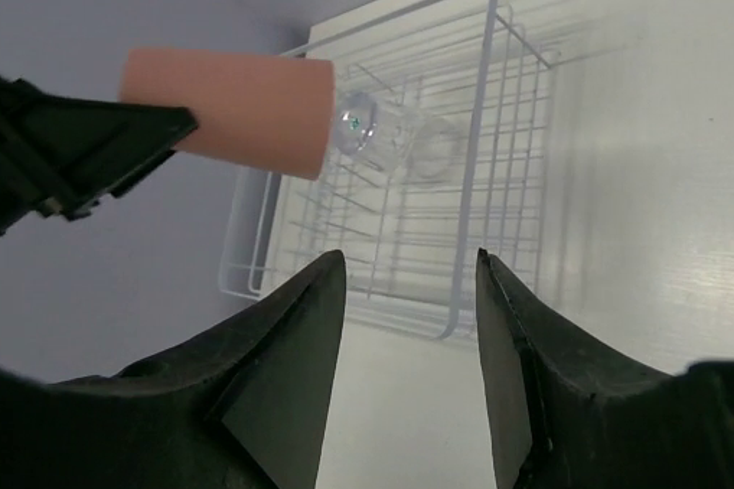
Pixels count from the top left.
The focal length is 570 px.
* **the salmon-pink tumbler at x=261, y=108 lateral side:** left
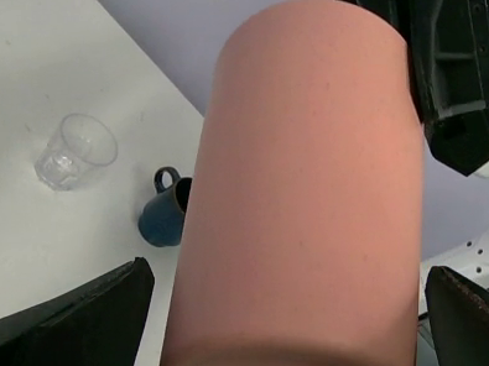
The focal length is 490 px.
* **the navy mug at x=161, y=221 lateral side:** left
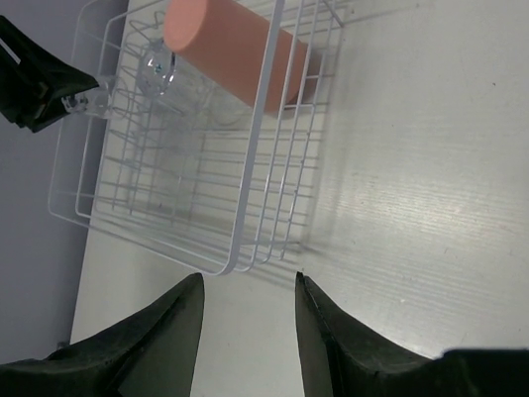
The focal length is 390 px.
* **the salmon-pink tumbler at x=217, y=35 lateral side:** left
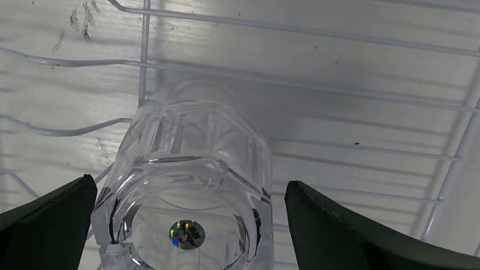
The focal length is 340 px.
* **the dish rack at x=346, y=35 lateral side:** right
